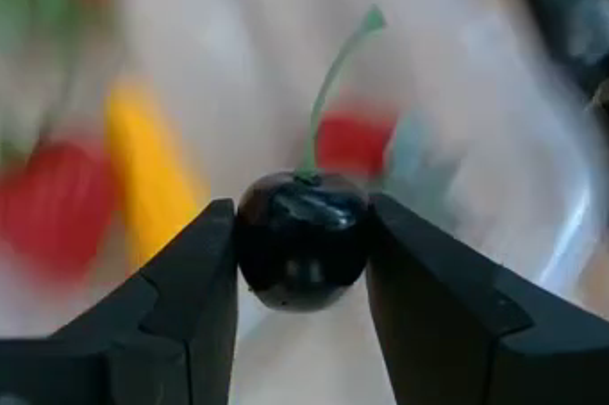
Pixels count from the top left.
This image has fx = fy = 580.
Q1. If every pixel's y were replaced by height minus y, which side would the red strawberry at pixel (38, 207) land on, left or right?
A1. Left

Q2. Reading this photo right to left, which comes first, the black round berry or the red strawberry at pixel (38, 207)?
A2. The black round berry

